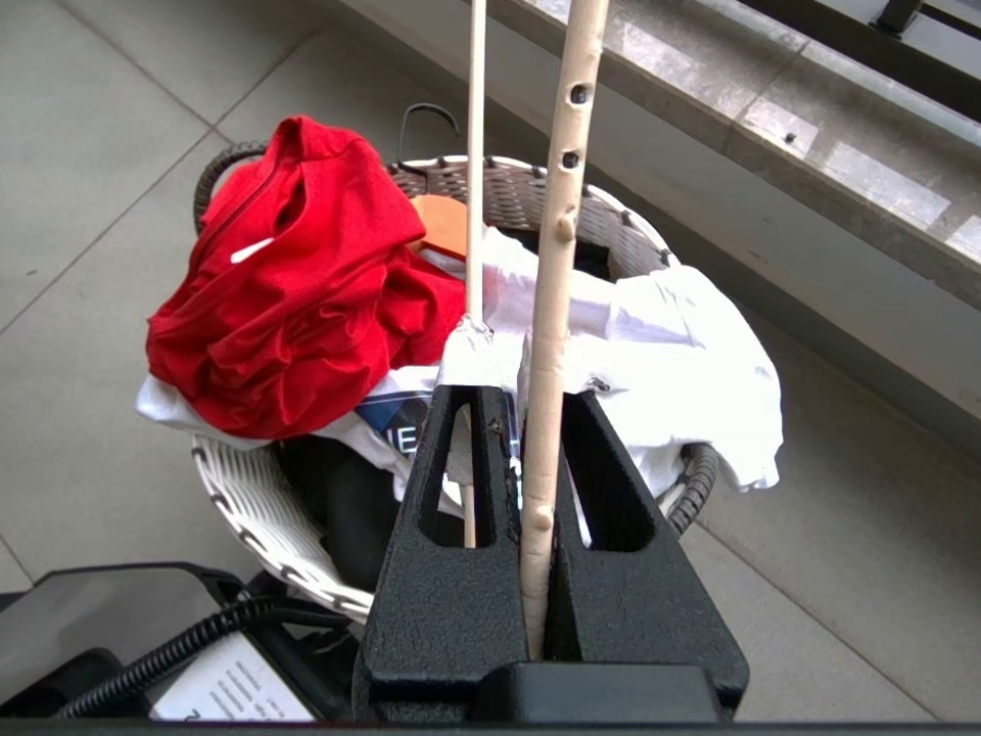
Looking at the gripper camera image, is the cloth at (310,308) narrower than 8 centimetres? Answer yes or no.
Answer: no
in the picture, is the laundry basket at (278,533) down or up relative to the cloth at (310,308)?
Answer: down
